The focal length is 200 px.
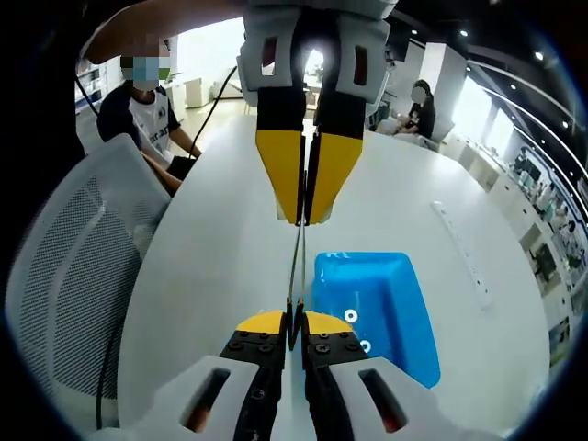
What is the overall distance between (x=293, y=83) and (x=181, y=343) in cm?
24.3

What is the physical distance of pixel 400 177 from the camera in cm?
45.5

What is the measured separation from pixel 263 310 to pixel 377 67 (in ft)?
0.762

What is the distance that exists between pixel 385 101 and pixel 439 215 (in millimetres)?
2230

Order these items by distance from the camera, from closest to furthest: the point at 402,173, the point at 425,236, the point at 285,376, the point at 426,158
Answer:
1. the point at 285,376
2. the point at 425,236
3. the point at 402,173
4. the point at 426,158

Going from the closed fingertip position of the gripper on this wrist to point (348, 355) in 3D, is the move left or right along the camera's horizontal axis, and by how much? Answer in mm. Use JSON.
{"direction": "right", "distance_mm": 17}

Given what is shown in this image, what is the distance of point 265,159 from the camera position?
83mm

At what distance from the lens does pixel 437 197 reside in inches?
16.98

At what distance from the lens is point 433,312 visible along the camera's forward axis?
8.27 inches

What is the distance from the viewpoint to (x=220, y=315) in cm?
18.6

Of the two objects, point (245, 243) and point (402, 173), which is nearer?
point (245, 243)

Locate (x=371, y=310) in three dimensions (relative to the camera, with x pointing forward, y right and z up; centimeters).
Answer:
(21.0, 9.3, -10.5)

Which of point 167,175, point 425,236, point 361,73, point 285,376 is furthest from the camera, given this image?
point 167,175

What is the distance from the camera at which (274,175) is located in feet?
0.285

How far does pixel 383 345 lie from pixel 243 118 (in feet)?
2.515

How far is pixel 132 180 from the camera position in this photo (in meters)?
0.218

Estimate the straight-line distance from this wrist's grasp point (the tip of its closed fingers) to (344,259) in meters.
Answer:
0.093

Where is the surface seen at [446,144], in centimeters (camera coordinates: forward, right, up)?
(236.5, 254.9, 136.6)

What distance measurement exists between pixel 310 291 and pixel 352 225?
5.46 inches

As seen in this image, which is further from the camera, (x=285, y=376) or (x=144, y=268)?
(x=144, y=268)

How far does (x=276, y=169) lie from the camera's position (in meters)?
0.085

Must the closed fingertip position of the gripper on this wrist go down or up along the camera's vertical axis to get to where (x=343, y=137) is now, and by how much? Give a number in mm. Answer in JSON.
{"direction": "up", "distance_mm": 102}

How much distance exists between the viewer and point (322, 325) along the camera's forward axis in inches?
3.45

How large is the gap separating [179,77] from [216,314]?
4507 mm

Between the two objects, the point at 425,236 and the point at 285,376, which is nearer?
the point at 285,376

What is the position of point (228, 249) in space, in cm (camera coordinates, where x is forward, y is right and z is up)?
(24.8, -9.1, -3.3)

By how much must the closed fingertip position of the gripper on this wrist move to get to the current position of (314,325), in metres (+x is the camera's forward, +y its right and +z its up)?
(-0.037, 0.005, 0.011)
